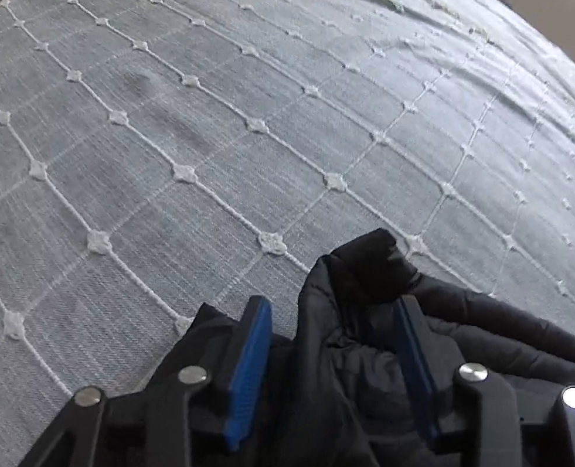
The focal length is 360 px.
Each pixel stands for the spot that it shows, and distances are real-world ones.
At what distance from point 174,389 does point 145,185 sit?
0.162 m

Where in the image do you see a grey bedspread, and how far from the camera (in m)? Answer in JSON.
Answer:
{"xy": [229, 112], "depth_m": 0.260}

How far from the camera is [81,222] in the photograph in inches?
7.33

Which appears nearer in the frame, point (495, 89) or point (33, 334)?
point (33, 334)

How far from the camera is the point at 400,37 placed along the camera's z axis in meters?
0.413

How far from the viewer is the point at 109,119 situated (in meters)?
0.226

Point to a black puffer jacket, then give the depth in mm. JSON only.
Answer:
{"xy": [346, 375], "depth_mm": 146}

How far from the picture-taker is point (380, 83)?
0.331 m

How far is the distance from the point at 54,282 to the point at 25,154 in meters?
0.091

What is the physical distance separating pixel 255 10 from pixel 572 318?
44.2 cm

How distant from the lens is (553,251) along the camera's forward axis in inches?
10.42

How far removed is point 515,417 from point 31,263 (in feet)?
0.719

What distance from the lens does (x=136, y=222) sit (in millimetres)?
196

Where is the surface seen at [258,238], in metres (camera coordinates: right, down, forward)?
(-0.017, 0.003, 0.211)

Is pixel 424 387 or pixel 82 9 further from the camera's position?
pixel 82 9

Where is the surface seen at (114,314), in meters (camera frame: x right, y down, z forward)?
(-0.089, 0.041, 0.167)

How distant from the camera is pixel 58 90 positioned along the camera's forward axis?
0.217 m

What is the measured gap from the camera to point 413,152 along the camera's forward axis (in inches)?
11.26

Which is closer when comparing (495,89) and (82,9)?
(82,9)
